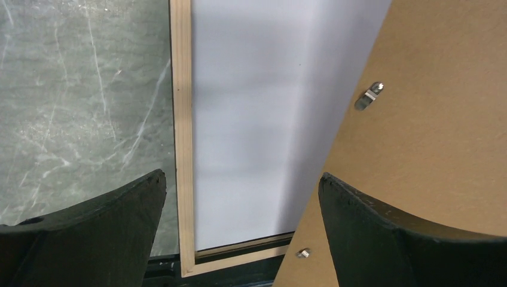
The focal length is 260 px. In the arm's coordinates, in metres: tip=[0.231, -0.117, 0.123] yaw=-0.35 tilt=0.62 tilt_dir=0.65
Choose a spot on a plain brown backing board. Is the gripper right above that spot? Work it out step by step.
Plain brown backing board: pixel (418, 152)
Where the gripper would land: (203, 121)
Offset right in the image ≈ 0.133 m
Offset up in the image ≈ -0.002 m
Image right, in the arm's axes = (cos(yaw), sin(yaw)) = (cos(-0.35), sin(-0.35)) = (0.939, -0.343)
Image up, in the arm's axes = (-sin(yaw), cos(yaw)) = (0.343, 0.939)
Move = offset right * image right + offset up * image up = 0.133 * (0.939, -0.343) + (-0.002) * (0.343, 0.939) = (0.124, -0.047) m
Target = tip + move = (0.231, -0.117) + (0.124, -0.047) = (0.355, -0.164) m
Distance to move = sqrt(0.124^2 + (-0.047)^2) = 0.133 m
Lined up (within 0.02 m)? 0.133 >= 0.02, so no
